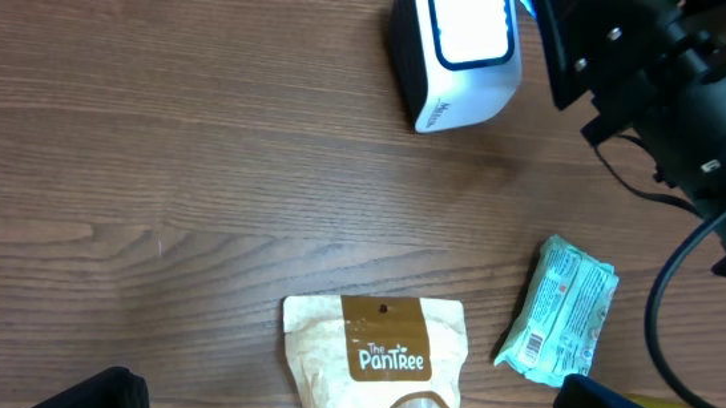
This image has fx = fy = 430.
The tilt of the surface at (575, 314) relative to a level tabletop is 3°.
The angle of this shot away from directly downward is 22°.
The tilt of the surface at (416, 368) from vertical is 75°.
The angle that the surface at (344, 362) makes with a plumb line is 69°.
